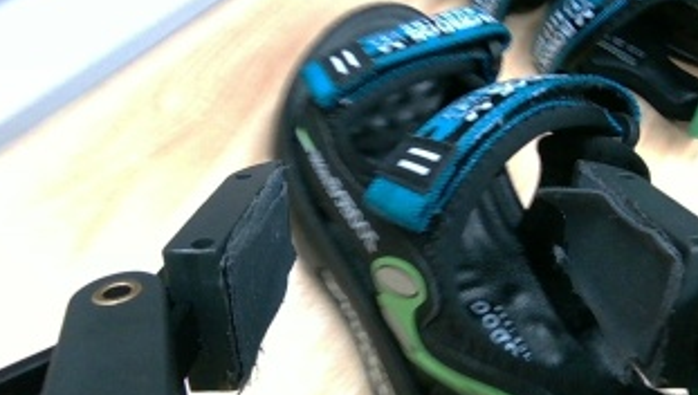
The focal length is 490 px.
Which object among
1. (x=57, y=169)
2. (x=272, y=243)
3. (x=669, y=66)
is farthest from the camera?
(x=669, y=66)

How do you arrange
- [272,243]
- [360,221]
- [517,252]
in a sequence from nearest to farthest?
[272,243] → [517,252] → [360,221]

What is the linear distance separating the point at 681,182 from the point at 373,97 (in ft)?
0.476

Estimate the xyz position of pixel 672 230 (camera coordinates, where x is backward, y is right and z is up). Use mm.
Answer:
(-72, 51, -5)

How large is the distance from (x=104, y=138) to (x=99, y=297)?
14.5 centimetres

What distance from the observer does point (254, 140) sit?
20.4 cm

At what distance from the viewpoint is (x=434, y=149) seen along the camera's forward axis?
0.370 feet

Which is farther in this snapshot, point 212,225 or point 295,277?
point 295,277

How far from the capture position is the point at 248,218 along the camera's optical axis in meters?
0.087

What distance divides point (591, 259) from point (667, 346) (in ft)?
0.080

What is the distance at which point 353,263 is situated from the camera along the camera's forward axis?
5.79 inches

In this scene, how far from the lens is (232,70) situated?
0.736ft

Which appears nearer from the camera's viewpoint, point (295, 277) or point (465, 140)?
point (465, 140)

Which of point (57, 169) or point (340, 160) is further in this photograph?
point (57, 169)

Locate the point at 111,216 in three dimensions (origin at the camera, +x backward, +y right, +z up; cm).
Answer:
(-18.3, -8.5, -0.7)

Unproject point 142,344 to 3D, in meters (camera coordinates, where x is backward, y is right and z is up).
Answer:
(-0.064, -0.026, -0.019)

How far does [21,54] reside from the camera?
0.212 meters

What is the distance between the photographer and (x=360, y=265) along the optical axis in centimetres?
14.3

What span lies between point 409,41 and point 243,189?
0.291 feet

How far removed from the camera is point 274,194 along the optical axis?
3.95 inches

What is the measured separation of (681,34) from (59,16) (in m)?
0.286

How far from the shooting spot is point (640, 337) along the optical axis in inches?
3.07
